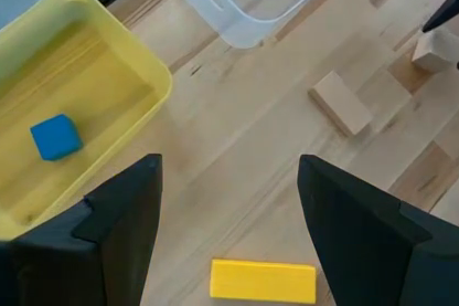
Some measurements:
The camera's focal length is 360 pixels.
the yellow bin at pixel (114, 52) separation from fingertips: 10 inches
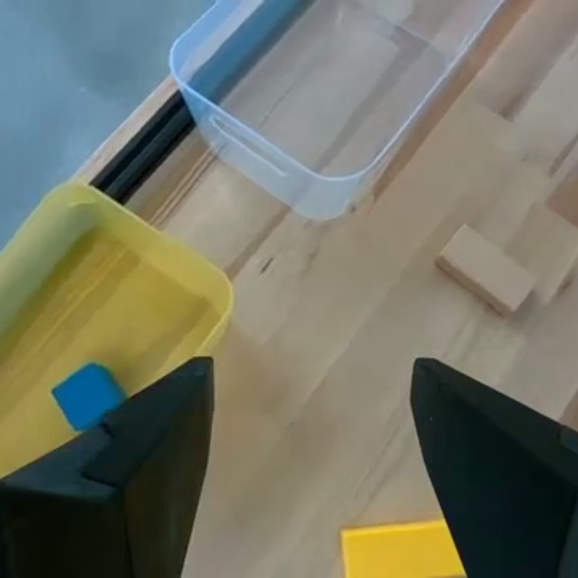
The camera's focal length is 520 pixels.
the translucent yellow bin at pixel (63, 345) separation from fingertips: 11 inches
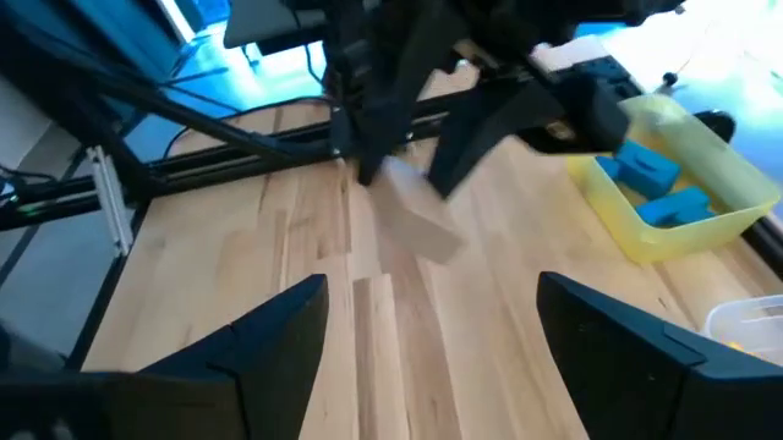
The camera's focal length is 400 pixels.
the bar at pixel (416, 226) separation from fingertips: 3 inches
